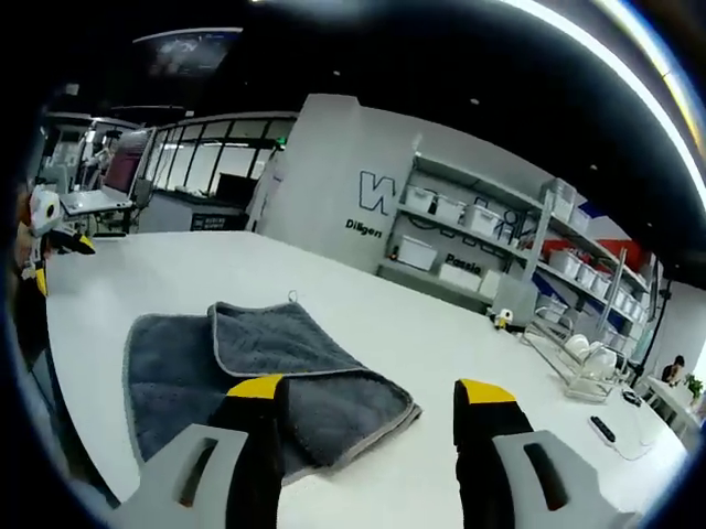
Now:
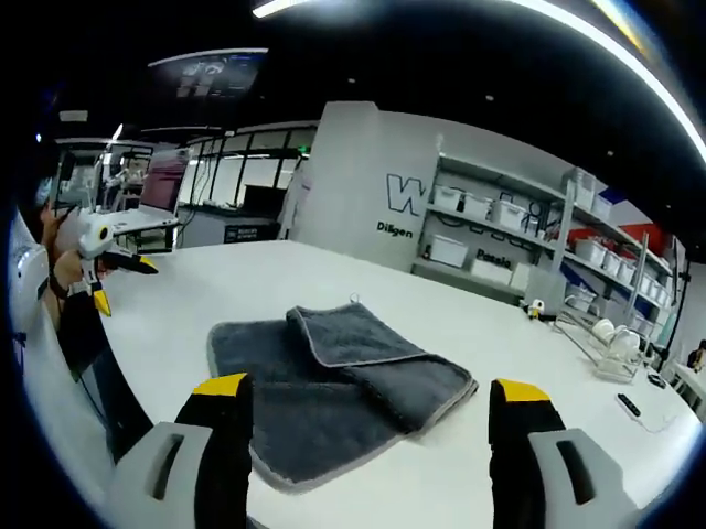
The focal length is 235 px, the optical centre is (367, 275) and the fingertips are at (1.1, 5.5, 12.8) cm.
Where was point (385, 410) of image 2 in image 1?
[291, 437]
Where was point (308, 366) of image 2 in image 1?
[218, 372]
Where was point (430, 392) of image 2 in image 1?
[352, 420]
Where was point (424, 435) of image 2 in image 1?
[339, 471]
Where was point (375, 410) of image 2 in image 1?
[282, 434]
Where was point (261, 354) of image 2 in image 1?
[177, 352]
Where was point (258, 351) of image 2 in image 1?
[175, 348]
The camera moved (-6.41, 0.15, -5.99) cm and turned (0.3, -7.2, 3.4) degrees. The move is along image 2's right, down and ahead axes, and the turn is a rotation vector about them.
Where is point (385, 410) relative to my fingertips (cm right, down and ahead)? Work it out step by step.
Same point in image 1: (291, 437)
Lens distortion: too large to triangulate
Depth ≈ 26.1 cm
Right of the camera ≈ 2.3 cm
Down from the camera ≈ 17.2 cm
From the fingertips = (right, down, depth) - fingertips = (2.3, 17.2, 26.1) - (1.1, 5.5, 12.8) = (1.2, 11.7, 13.3) cm
If I closed now, would that point be between the fingertips? no
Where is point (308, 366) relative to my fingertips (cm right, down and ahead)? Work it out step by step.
Same point in image 1: (218, 372)
Lens distortion: too large to triangulate
Depth ≈ 31.8 cm
Right of the camera ≈ -8.7 cm
Down from the camera ≈ 13.4 cm
From the fingertips = (right, down, depth) - fingertips = (-8.7, 13.4, 31.8) - (1.1, 5.5, 12.8) = (-9.8, 7.9, 19.0) cm
If I closed now, would that point be between the fingertips? no
